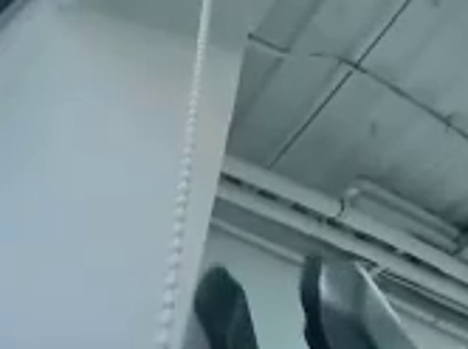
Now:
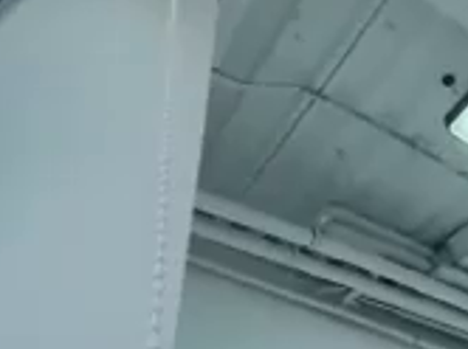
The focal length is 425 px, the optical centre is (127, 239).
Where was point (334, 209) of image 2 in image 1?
[363, 183]
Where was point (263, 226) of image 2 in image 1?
[292, 195]
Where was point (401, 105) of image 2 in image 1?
[439, 83]
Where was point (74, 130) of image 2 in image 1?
[117, 92]
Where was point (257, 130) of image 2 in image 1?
[292, 100]
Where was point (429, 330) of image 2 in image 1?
[451, 313]
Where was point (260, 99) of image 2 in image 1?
[297, 69]
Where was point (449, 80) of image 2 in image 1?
out of view
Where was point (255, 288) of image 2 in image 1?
[280, 258]
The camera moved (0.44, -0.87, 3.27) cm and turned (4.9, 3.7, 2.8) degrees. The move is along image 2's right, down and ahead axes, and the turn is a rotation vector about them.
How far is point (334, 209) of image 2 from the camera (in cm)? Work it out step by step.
Same point in image 1: (363, 183)
Lens distortion: too large to triangulate
Estimated depth: about 205.7 cm
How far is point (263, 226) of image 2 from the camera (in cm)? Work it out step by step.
Same point in image 1: (292, 195)
Lens distortion: too large to triangulate
Estimated depth: about 184.4 cm
